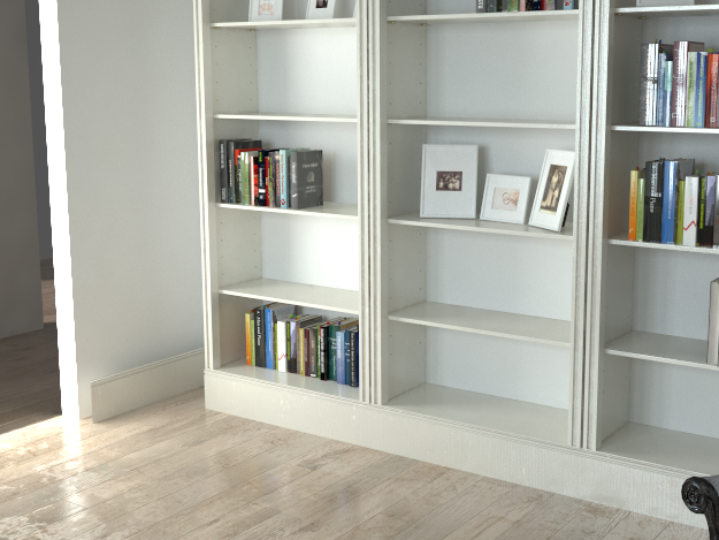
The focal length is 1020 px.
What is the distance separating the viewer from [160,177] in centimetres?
506

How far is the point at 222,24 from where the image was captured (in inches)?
180

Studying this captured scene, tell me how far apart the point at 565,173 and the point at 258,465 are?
171cm

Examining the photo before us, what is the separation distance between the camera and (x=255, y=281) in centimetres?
503

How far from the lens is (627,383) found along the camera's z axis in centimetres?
400

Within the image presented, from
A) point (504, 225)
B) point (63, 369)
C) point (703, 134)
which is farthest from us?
point (63, 369)

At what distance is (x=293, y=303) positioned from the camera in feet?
15.0

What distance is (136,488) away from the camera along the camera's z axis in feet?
13.1

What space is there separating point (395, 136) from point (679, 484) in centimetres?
177

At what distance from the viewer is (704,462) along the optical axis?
361 cm

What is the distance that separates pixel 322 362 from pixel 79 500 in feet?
4.05

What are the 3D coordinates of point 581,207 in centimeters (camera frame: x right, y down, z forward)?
(80, -22, 363)

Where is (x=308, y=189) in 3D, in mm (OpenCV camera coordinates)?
(-224, -361, 4582)

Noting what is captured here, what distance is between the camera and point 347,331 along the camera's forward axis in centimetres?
455

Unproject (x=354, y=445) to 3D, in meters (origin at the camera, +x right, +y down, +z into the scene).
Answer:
(-0.02, 0.75, 4.42)

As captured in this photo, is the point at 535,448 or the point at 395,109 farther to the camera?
the point at 395,109

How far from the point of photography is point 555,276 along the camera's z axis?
13.6 ft

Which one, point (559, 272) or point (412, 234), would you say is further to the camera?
point (412, 234)

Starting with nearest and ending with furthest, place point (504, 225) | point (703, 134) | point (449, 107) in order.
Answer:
1. point (703, 134)
2. point (504, 225)
3. point (449, 107)

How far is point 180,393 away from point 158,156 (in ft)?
3.88

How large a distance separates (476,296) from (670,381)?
906 millimetres

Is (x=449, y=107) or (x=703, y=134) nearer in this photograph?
(x=703, y=134)

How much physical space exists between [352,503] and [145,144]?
83.1 inches
